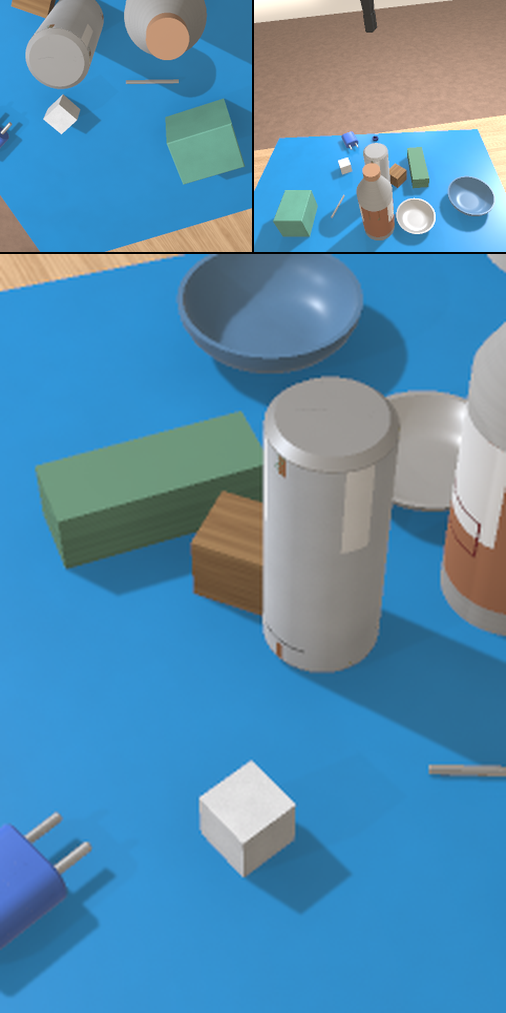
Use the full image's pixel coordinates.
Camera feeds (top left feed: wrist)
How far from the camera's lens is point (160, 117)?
0.551 m

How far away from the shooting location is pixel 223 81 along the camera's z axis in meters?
0.525

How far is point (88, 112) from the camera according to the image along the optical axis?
0.553 metres

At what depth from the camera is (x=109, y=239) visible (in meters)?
0.649

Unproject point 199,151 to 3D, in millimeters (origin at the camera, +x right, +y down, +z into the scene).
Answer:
(81, 28, 496)

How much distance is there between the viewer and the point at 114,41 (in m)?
0.510

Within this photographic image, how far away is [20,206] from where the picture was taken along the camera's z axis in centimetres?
62.7

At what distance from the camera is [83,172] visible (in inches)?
23.45

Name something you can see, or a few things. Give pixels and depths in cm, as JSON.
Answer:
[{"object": "bottle", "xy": [164, 5], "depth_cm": 33.0}, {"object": "cube", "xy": [61, 114], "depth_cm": 52.5}, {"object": "can", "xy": [65, 41], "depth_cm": 37.3}]

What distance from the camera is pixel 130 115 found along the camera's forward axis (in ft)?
1.812
